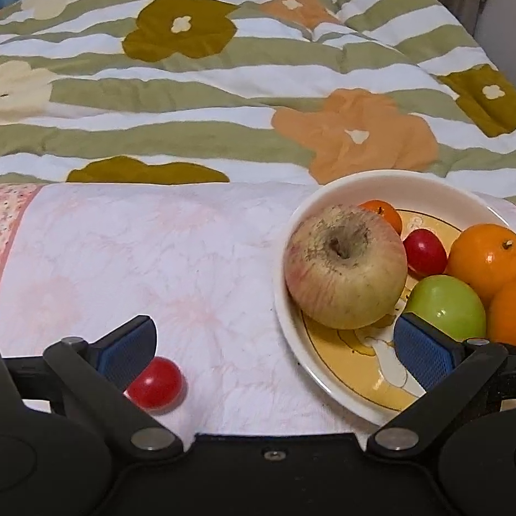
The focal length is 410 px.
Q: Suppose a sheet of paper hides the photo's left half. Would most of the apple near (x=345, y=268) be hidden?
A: no
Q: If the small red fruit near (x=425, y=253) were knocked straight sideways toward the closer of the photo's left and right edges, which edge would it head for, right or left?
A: right
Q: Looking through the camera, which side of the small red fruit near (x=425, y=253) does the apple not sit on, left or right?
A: right
